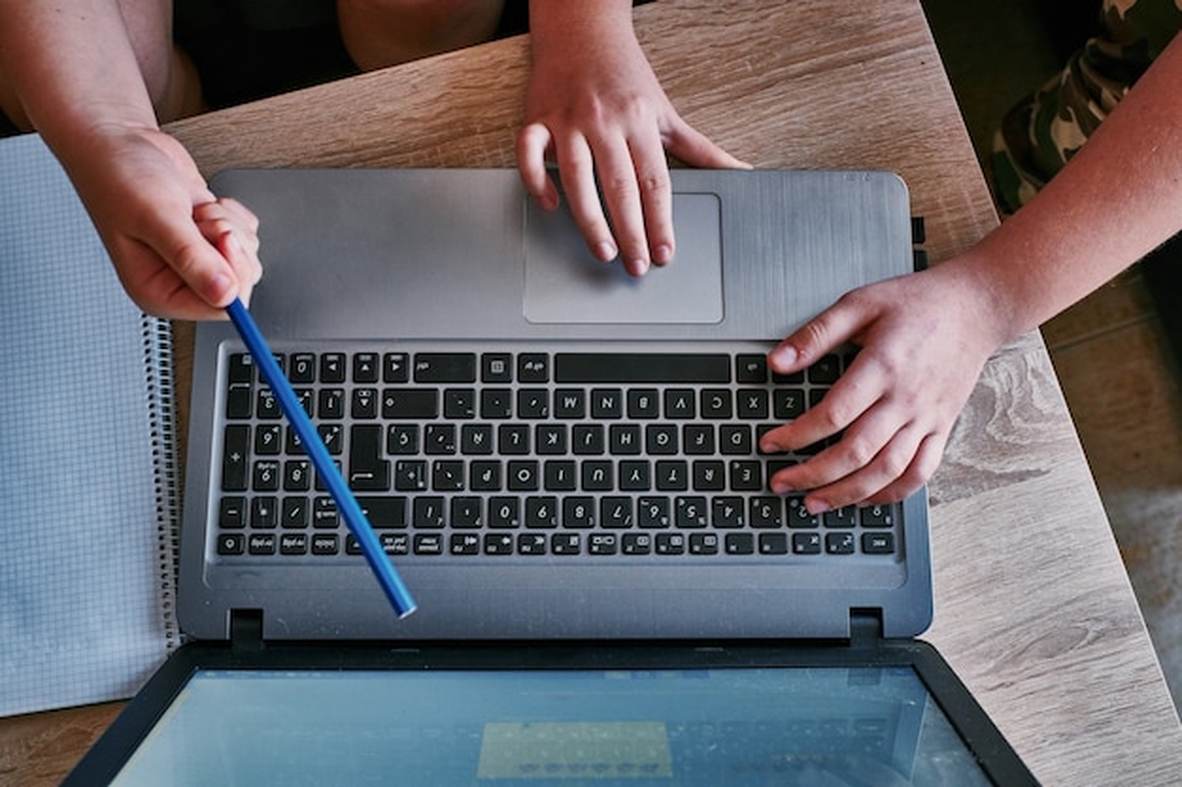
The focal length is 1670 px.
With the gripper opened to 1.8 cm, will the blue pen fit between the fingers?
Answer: Yes
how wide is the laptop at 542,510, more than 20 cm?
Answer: Yes
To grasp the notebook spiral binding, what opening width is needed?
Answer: 1.2 cm
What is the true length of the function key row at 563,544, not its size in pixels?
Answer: 34.9 cm
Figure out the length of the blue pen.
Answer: 16.5 cm
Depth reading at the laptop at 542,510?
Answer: 86.6 cm
